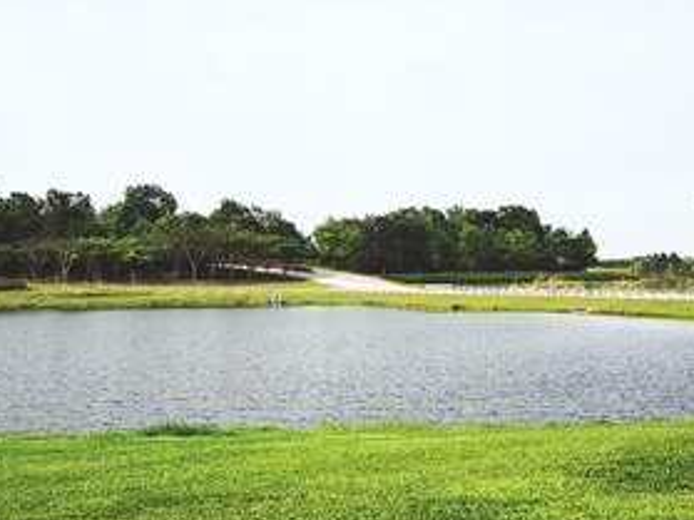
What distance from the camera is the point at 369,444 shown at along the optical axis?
58.0 feet

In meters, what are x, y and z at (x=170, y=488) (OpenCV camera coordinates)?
(-2.51, 3.22, 12.97)

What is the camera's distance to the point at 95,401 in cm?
3230

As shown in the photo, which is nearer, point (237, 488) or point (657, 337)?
point (237, 488)

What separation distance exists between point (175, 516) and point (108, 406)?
2073cm

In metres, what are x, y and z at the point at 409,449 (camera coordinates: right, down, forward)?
(1.08, 3.39, 16.79)

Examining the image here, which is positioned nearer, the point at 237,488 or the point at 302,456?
the point at 237,488

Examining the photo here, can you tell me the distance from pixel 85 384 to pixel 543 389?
1798 cm

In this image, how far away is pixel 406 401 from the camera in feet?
103

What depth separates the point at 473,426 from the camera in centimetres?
2288

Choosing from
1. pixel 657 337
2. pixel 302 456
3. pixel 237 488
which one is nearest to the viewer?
pixel 237 488

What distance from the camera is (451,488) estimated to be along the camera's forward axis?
12783mm

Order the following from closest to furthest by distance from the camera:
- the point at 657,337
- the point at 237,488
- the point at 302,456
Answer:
1. the point at 237,488
2. the point at 302,456
3. the point at 657,337

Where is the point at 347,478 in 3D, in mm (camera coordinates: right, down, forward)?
(-28, 3192, 13611)

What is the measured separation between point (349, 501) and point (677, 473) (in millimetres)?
4973

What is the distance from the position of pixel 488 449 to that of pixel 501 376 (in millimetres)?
22005

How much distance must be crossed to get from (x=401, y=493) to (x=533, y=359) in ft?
109

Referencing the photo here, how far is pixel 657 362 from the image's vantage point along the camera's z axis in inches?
1741

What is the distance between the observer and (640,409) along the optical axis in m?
30.2

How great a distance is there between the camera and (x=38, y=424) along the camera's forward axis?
2808 cm

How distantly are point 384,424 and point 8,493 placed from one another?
13.1 m

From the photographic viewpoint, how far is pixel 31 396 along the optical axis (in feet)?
111
